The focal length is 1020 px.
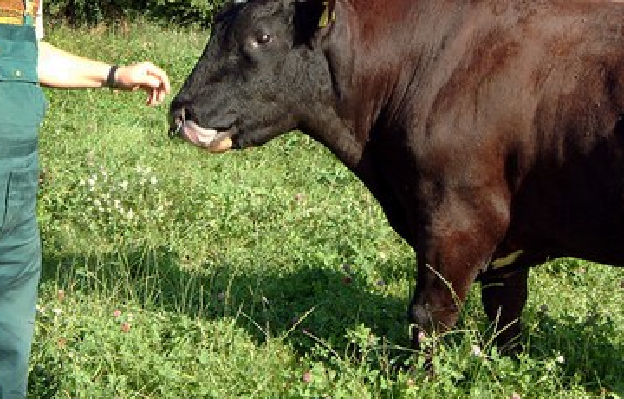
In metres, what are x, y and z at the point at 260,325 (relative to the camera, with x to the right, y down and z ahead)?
(-0.24, 0.59, 4.86)

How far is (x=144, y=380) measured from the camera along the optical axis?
3965 mm

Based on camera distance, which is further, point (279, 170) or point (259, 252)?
point (279, 170)

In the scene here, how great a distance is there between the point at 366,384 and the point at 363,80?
51.3 inches

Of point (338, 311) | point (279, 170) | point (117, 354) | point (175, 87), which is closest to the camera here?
point (117, 354)

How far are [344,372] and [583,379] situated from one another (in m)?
1.21

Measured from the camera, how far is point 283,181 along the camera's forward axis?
7.63m

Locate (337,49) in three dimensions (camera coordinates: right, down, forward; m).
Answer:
(0.11, -0.65, 4.42)

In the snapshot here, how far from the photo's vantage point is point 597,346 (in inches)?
184

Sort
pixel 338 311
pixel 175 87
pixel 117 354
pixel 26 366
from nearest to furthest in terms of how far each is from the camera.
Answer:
pixel 26 366
pixel 117 354
pixel 338 311
pixel 175 87

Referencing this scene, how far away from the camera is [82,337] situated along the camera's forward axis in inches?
165

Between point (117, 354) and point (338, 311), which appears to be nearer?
point (117, 354)

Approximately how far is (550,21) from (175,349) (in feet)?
6.72

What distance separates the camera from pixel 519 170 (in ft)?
13.4

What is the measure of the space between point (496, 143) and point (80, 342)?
1803mm

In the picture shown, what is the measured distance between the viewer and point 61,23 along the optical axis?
54.5ft

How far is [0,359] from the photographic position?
3.36 metres

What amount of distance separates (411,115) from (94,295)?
5.81 ft

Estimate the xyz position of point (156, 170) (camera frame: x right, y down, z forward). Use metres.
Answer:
(-1.14, -0.21, 7.68)

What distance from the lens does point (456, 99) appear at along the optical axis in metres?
4.16

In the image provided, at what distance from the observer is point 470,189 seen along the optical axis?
161 inches

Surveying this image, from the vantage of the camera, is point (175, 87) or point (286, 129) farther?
point (175, 87)

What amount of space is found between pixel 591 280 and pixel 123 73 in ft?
10.3
